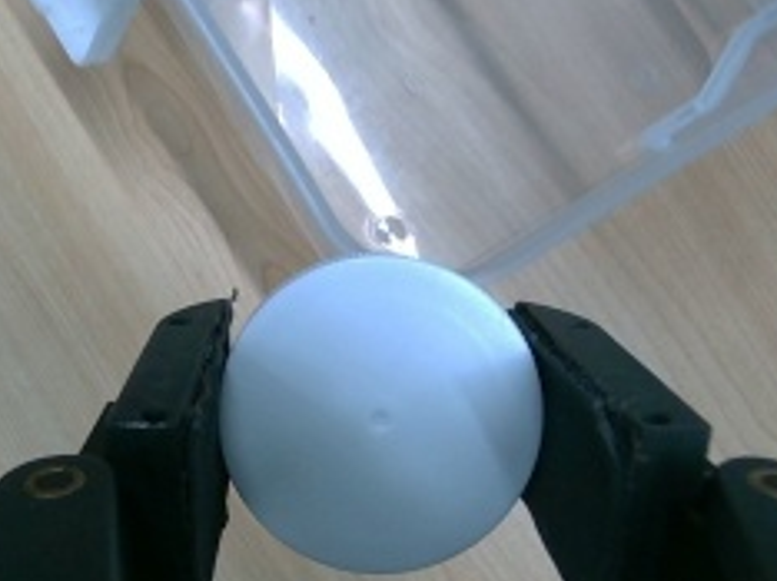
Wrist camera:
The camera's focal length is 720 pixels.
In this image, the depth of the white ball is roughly 8.4cm.
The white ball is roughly 3.9cm across.
